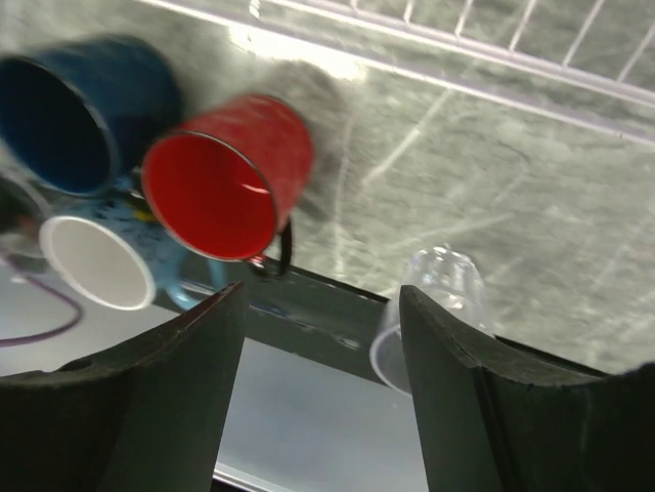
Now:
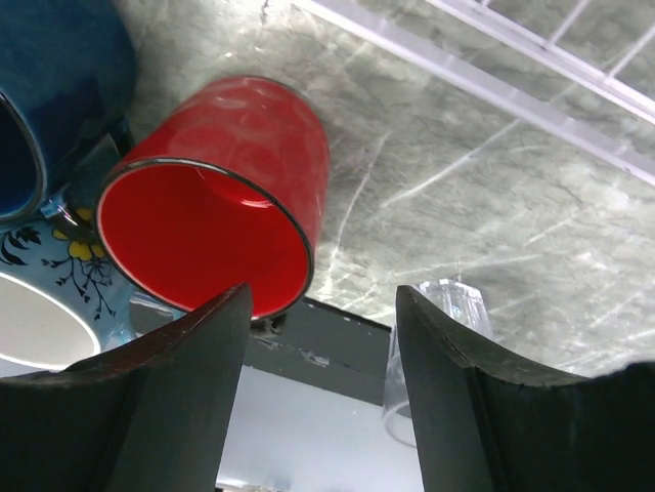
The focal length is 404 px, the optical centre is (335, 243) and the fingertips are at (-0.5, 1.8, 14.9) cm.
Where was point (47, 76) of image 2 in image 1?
[119, 101]
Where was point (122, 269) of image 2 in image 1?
[163, 222]
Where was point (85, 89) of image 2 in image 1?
[143, 112]
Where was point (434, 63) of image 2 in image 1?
[367, 59]
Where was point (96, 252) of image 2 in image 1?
[151, 217]
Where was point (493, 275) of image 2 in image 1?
[476, 239]
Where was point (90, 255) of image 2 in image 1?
[147, 219]
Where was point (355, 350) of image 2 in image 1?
[378, 330]
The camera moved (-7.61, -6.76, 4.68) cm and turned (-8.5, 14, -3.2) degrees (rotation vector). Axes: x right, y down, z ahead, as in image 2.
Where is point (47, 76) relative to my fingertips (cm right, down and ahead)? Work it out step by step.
In image 1: (119, 101)
Lens distortion: small
Corrected for the turn = (119, 101) rotated by (8.5, -14, 3.2) degrees = (-43, -27)
Shift in y = -27 - 76 = -103 px
Pixels from centre = -27 - 243 = -270 px
Depth = (focal length * move down - pixels from centre * move ahead) / shift = (404 * (-6.76) - (-270) * 4.68) / (-103) = (-2731.04 - (-1263.6)) / (-103) = -1467.44 / (-103) = 14.2 cm
Right of the camera = (x - centre x) * depth / focal length = (47 - 335) * 14.2 / 404 = -10.1 cm
Down from the camera = (y - centre y) * depth / focal length = (76 - 243) * 14.2 / 404 = -5.9 cm
Offset = (right, down, depth) - fingertips = (-10.1, -5.9, 14.2) - (-0.5, 1.8, 14.9) = (-9.6, -7.7, -0.7) cm
Would the fingertips close on that exact spot? no
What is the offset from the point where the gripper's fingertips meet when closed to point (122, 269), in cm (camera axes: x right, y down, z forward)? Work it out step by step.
In image 1: (163, 222)
Lens distortion: small
Corrected for the turn = (163, 222) rotated by (8.5, -14, 3.2) degrees = (27, 138)
Shift in y = 138 - 269 = -131 px
Pixels from centre = 138 - 243 = -105 px
Depth = (focal length * move down - pixels from centre * move ahead) / shift = (404 * (-6.76) - (-105) * 4.68) / (-131) = (-2731.04 - (-491.4)) / (-131) = -2239.64 / (-131) = 17.1 cm
Right of the camera = (x - centre x) * depth / focal length = (122 - 335) * 17.1 / 404 = -9.0 cm
Down from the camera = (y - centre y) * depth / focal length = (269 - 243) * 17.1 / 404 = 1.1 cm
Offset = (right, down, depth) - fingertips = (-9.0, 1.1, 17.1) - (-0.5, 1.8, 14.9) = (-8.5, -0.7, 2.2) cm
Would the fingertips close on that exact spot? no
